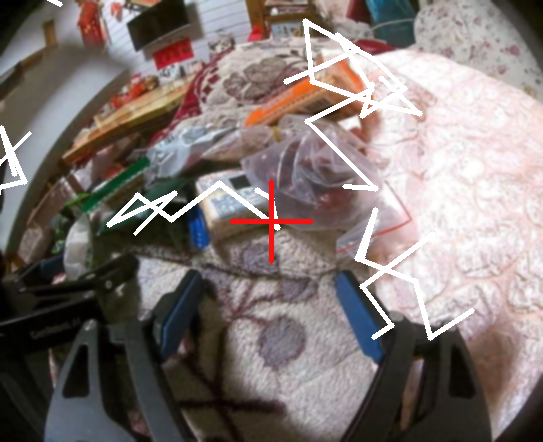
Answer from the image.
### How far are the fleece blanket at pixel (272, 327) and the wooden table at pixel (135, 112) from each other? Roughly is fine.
745 mm

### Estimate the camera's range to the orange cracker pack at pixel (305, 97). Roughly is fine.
131 mm

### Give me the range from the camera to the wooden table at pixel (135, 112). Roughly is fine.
521 mm

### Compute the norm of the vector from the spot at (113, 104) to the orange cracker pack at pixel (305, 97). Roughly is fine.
1768 mm

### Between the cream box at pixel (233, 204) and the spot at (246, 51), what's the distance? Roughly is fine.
478 mm

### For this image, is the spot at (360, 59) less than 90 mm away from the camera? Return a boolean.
False

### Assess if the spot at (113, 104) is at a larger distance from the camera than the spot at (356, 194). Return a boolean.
True

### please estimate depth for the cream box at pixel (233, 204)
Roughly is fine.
114 mm

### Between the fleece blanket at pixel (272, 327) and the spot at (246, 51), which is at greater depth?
The spot at (246, 51)

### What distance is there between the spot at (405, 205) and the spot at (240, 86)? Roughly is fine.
380 mm

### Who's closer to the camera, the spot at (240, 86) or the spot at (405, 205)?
The spot at (405, 205)

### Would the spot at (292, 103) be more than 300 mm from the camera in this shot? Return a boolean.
False

